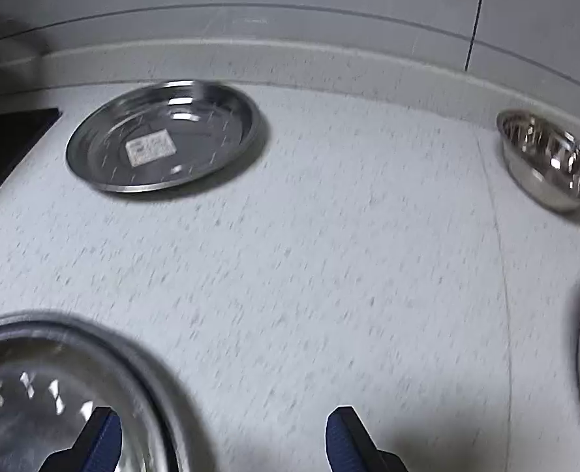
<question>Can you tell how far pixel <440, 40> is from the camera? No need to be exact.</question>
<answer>~15 inches.</answer>
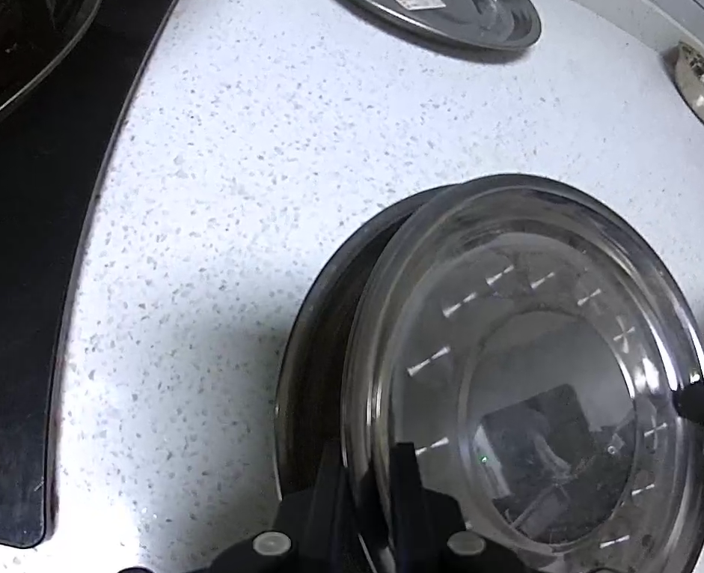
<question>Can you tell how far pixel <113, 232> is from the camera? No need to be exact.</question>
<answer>~6 inches.</answer>
